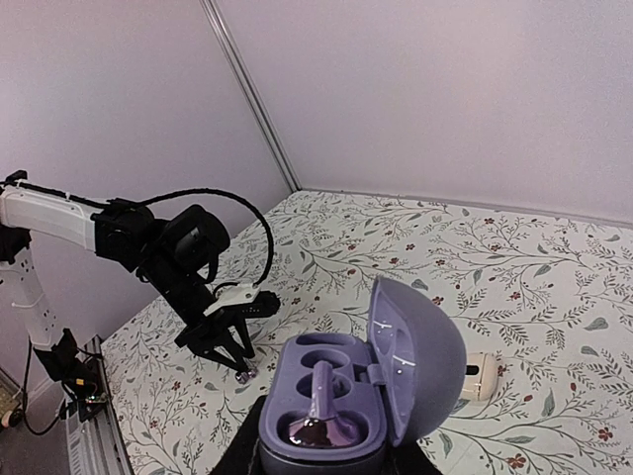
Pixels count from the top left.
Input: Which has the larger depth value, pixel x=309, y=70 or pixel x=599, y=133?
Output: Pixel x=309, y=70
Input: Less than 150 centimetres between the lens and pixel x=51, y=382?
Output: Yes
Input: Measure how far pixel x=423, y=374 and pixel x=309, y=70 are from each other.
Output: 76.7 centimetres
Input: how far between pixel x=509, y=38 and pixel x=599, y=133
Output: 18.9 centimetres
Input: Would you say pixel x=423, y=374 or pixel x=509, y=38 is farther from the camera?
Output: Pixel x=509, y=38
Input: How far back from the lens is pixel x=87, y=190?
Output: 68.9 centimetres
Input: the depth at pixel x=461, y=271?
Output: 45.8 centimetres
Input: distance pixel x=461, y=271 and pixel x=87, y=190
Output: 82.2 centimetres
